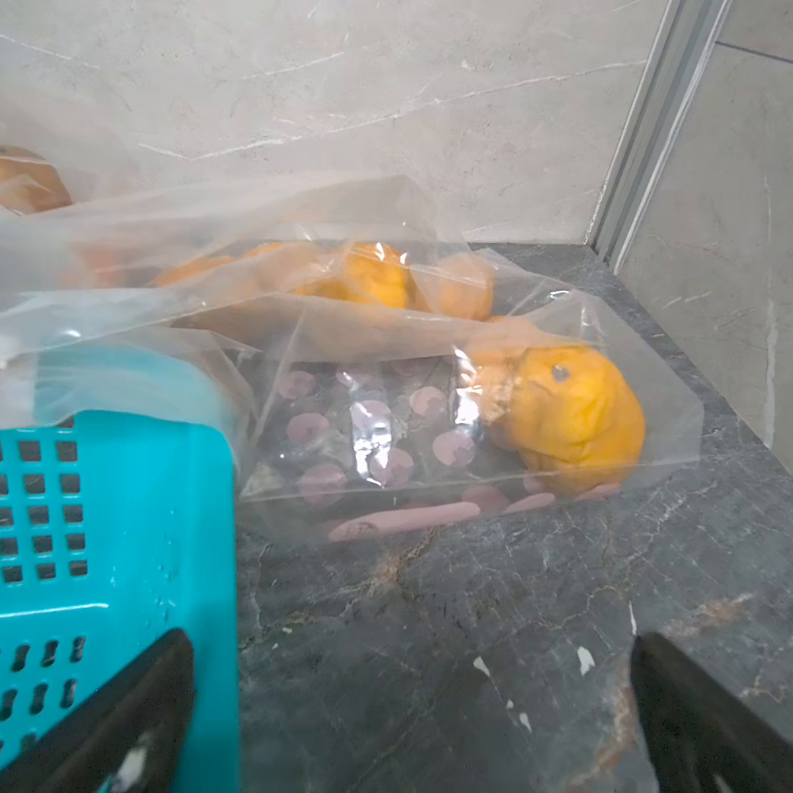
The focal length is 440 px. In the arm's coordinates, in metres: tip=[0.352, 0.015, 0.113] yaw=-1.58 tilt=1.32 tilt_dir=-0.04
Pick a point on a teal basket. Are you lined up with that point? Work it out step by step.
Teal basket: at (9, 557)
Spot straight below the gripper: (396, 767)
Offset right in the picture ≈ -0.151 m
Offset up in the picture ≈ 0.050 m
Picture right, in the arm's axes = (cos(yaw), sin(yaw)) = (cos(-1.58), sin(-1.58)) = (-0.009, -1.000)
Picture up, in the arm's axes = (-sin(yaw), cos(yaw)) = (1.000, -0.009)
Move = offset right × picture right + offset up × picture up = -0.151 × (-0.009, -1.000) + 0.050 × (1.000, -0.009) = (0.051, 0.151) m
Target = tip + move = (0.352, 0.015) + (0.051, 0.151) = (0.403, 0.166) m
Length of the move = √(0.051² + 0.151²) = 0.159 m
Lined up (within 0.02 m)? 0.159 ≥ 0.02, so no
